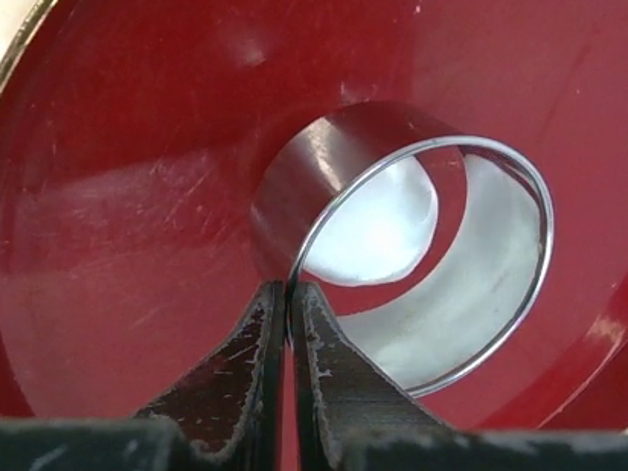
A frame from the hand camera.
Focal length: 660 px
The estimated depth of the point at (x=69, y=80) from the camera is 6 inches.
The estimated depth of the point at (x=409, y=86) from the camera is 8 inches.
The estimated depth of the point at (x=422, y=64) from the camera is 8 inches.
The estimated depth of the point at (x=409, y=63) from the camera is 8 inches.
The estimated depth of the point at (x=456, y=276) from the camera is 8 inches.
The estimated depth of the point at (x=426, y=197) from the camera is 8 inches.
